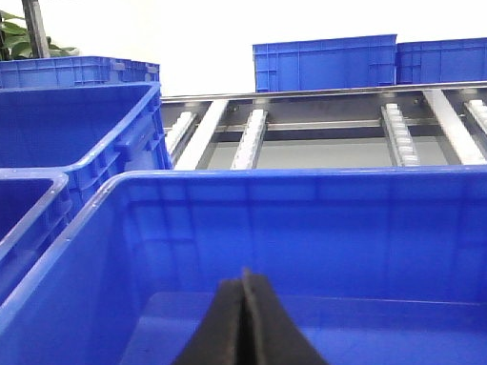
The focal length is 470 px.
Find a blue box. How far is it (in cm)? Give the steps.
Position in the image: (342, 62)
Edge pixels: (255, 68), (395, 59)
Span in the image = sqrt((395 - 255)^2 + (68 - 59)^2) = 140 px
Physical span: about 42.2 cm
Distance = focal length * physical span / span in the image = 470 * 42.2 / 140 = 141.7 cm
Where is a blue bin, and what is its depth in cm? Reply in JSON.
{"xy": [405, 271], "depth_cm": 49.2}
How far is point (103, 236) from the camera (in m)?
0.449
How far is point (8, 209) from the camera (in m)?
0.535
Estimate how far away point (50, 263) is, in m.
0.371
